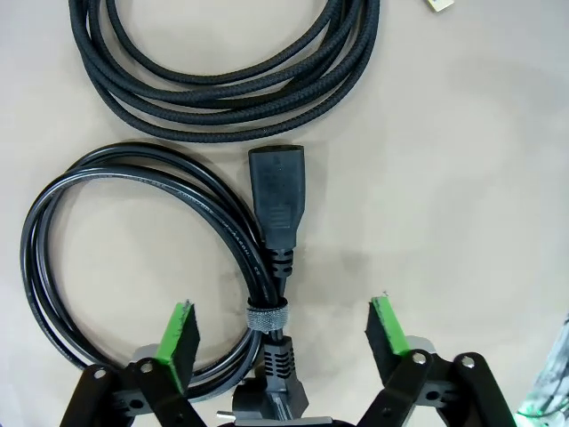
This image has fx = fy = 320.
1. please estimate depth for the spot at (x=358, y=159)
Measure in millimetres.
Roughly 143 mm.
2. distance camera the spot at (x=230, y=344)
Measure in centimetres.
Roughly 17.3 cm.
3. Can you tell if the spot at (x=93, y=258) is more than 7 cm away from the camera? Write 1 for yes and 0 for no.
1
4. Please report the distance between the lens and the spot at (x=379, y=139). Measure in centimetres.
Roughly 14.0 cm.
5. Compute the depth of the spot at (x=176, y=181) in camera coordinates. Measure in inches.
Roughly 5.3 in.
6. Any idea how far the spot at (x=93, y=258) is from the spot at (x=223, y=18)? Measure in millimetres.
Roughly 140 mm.
